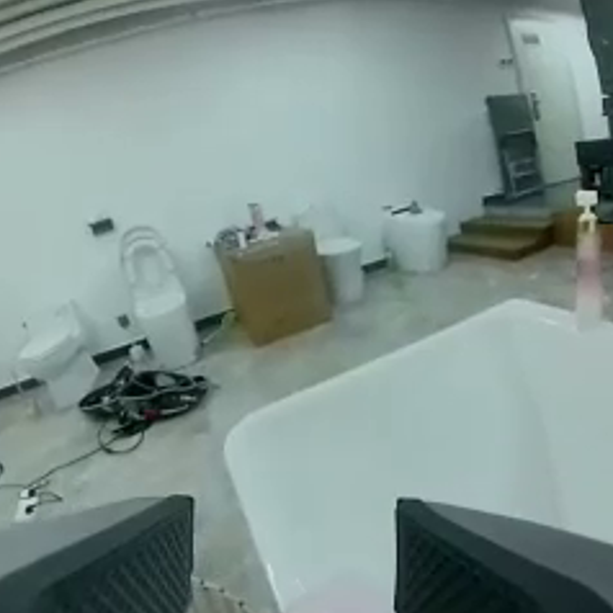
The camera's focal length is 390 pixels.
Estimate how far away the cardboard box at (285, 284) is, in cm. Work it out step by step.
True span ≈ 59.5 cm
Endpoints: (232, 300), (321, 275)
Span in the image = √((321 - 232)² + (300 - 275)²) = 92 px
Depth = focal length · true span / span in the image = 390 · 59.5 / 92 = 252.2 cm
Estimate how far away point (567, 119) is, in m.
3.91
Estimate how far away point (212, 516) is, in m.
1.19
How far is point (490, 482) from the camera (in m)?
0.73
